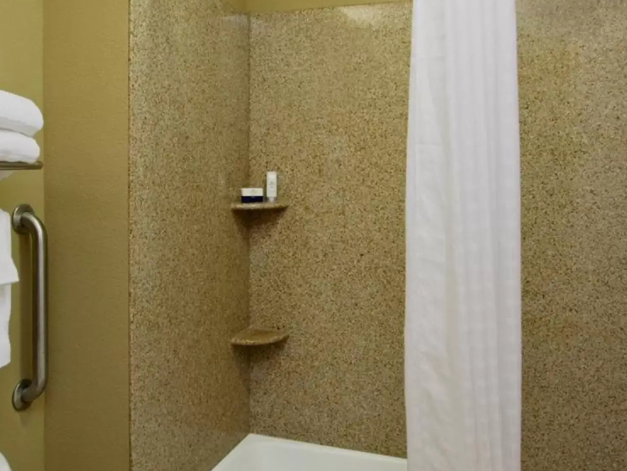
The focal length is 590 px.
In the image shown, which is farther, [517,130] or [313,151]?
[313,151]

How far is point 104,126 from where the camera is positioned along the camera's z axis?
153cm

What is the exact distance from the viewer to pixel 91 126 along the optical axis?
1.54 meters

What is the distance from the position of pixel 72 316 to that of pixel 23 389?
21 centimetres

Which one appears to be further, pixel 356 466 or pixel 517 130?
pixel 356 466

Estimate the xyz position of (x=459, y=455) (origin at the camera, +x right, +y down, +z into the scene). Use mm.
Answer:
(310, 468, 1315)

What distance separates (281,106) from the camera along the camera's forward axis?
2.15 metres

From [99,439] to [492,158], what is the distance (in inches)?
48.1

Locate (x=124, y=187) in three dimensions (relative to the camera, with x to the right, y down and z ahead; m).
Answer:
(-0.50, -0.13, 1.53)

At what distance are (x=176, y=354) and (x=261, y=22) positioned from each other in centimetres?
123

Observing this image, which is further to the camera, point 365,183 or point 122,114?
point 365,183

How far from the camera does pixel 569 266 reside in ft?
6.26

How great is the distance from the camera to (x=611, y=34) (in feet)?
5.95

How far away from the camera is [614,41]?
5.95ft

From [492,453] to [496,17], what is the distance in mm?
916

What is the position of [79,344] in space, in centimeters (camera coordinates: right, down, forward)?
(-63, 29, 159)

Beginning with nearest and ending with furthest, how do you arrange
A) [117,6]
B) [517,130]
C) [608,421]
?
[517,130], [117,6], [608,421]

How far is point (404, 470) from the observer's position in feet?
6.73

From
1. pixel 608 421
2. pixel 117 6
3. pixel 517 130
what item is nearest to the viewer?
pixel 517 130

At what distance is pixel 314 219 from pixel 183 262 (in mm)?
561

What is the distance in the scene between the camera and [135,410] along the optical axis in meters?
1.56

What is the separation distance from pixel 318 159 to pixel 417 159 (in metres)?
0.85

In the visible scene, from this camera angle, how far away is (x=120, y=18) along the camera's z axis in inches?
58.8
